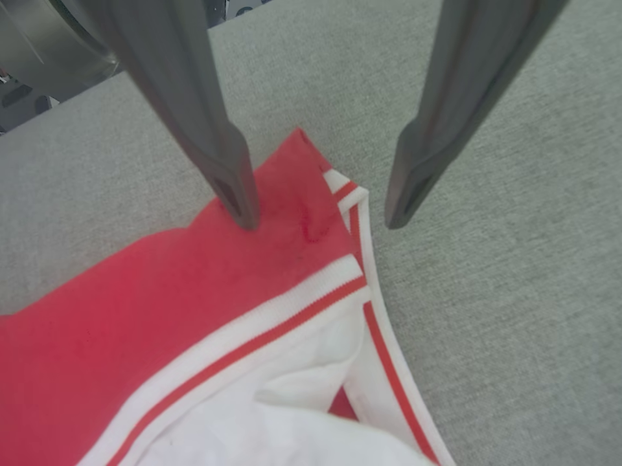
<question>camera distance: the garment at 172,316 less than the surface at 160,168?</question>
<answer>yes</answer>
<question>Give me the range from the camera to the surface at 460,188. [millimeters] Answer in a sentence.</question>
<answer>The camera is separated from the surface at 460,188 by 125mm.</answer>
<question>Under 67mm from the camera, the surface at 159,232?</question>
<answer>no</answer>
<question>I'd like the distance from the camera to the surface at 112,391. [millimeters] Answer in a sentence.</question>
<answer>Looking through the camera, the surface at 112,391 is about 122mm away.</answer>
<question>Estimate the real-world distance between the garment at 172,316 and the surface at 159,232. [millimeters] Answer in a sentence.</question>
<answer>The actual distance between the garment at 172,316 and the surface at 159,232 is close to 40mm.</answer>
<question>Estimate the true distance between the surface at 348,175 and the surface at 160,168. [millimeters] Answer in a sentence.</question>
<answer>Measured point to point, the surface at 348,175 and the surface at 160,168 are 89mm apart.</answer>
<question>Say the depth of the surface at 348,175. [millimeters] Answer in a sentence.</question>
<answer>Along the camera's viewing axis, the surface at 348,175 is 133mm out.</answer>
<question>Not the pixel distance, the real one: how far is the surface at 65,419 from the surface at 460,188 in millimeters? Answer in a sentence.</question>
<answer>The surface at 65,419 and the surface at 460,188 are 186mm apart.</answer>
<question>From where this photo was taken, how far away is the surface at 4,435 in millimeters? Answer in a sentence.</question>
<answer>The estimated depth of the surface at 4,435 from the camera is 126mm.</answer>
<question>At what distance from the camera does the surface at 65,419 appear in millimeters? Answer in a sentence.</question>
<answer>From the lens, the surface at 65,419 is about 123mm away.</answer>
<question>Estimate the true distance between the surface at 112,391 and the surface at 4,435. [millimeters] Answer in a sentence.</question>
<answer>The actual distance between the surface at 112,391 and the surface at 4,435 is close to 60mm.</answer>
